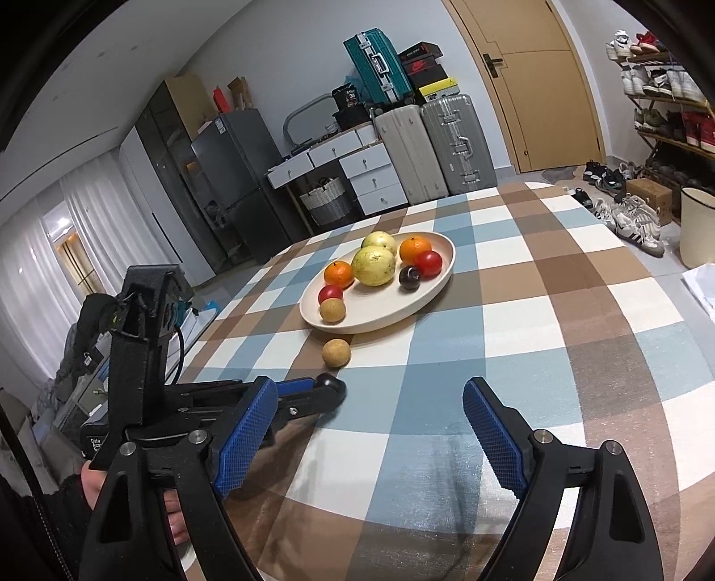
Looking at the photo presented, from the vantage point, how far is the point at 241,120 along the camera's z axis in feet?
6.07

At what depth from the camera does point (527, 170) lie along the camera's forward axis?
1.89 m

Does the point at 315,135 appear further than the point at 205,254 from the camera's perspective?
No

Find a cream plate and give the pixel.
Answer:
(428, 286)

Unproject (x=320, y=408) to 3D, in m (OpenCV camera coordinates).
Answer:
(-0.035, 0.070, 0.182)

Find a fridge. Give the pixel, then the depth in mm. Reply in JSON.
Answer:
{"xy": [233, 178], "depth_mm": 2021}

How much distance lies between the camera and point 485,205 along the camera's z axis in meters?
0.41

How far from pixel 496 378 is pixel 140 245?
151.76 inches

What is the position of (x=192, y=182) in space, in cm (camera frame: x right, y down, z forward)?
(-183.8, -131.1, 217.5)

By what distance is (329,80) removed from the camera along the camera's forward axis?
5.804 feet

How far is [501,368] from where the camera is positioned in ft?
0.56

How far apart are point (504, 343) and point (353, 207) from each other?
2.20 m

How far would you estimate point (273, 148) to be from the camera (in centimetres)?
222.4

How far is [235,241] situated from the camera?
2624 millimetres

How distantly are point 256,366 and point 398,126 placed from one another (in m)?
1.90

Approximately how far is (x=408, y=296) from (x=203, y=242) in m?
3.17

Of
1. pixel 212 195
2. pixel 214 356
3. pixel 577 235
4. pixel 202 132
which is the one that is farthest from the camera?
pixel 212 195

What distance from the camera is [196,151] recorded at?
187.4cm

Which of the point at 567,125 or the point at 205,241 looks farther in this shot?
the point at 205,241
